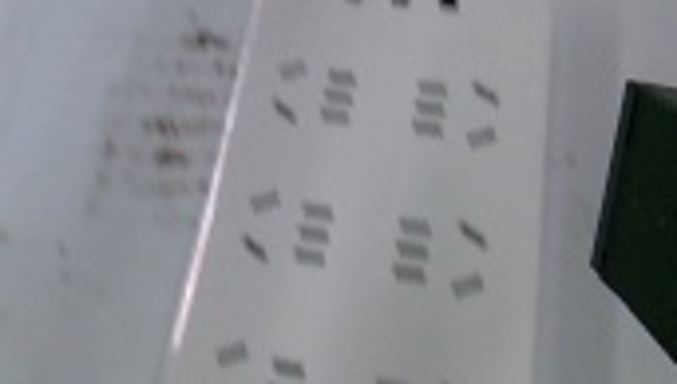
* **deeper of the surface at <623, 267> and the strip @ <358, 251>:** the strip @ <358, 251>
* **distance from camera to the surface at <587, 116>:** 27.8 cm
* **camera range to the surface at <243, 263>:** 22.7 cm
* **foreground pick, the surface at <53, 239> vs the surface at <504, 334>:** the surface at <504, 334>
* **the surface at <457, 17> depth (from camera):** 25.8 cm
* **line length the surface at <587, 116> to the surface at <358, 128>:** 7.7 cm
